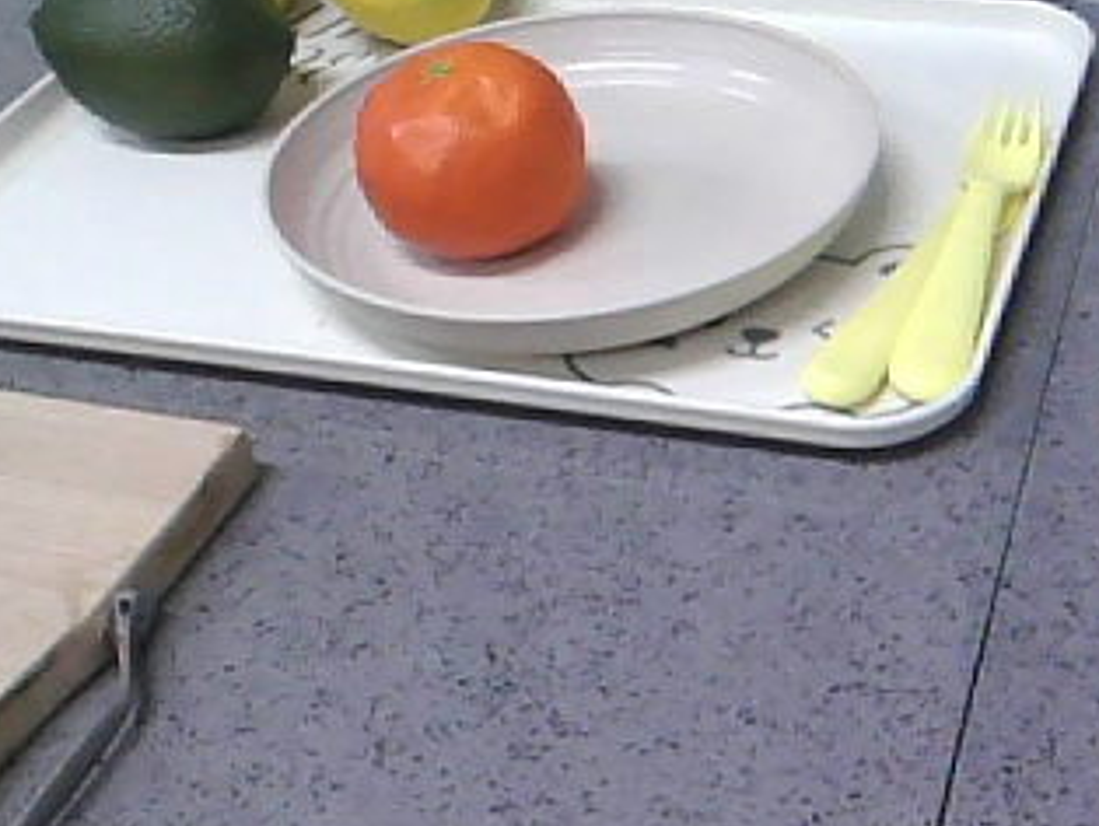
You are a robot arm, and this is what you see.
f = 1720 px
the orange near (470, 131) width across - 7 cm
the orange near (470, 131) → the fork near (932, 365) length - 16 cm
